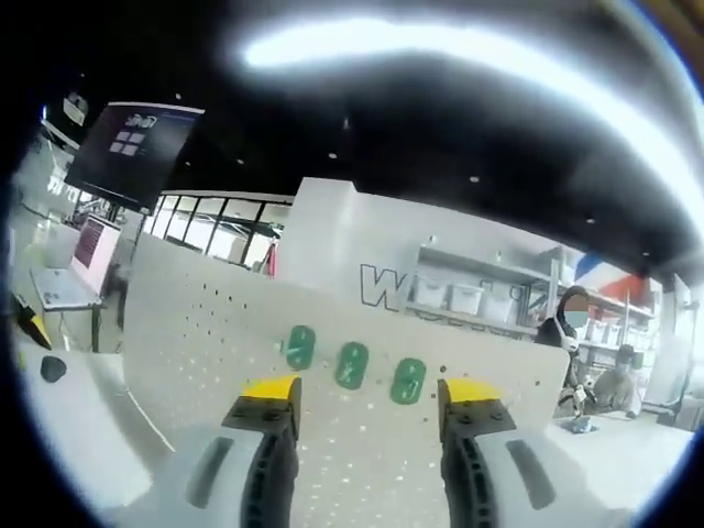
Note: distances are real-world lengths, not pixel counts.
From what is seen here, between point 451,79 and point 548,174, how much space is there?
1.384 m

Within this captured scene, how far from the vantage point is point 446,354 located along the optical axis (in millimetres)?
183

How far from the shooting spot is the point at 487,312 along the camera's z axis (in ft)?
6.155

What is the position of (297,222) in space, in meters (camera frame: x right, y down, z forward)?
(-0.847, -0.592, 2.822)

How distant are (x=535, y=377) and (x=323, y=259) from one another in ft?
8.499

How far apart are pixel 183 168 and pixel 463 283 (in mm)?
5271

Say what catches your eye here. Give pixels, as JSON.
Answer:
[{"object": "dark hanging screen", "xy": [133, 149]}, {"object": "laptop", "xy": [89, 244]}, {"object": "person", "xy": [571, 320]}]

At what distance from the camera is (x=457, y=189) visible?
2428mm

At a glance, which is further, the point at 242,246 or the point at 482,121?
the point at 242,246

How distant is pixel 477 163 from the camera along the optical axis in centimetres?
196.0

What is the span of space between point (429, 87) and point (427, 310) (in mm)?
1888

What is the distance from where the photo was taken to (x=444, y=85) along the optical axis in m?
1.287

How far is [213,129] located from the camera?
86.03 inches

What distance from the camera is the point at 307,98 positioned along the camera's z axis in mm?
1712

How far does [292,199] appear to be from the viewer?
3625 mm

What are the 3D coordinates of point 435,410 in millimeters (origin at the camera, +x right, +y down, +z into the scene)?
(63, 126, 174)

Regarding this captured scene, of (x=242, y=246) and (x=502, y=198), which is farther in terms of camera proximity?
(x=242, y=246)

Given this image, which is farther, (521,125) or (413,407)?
(521,125)
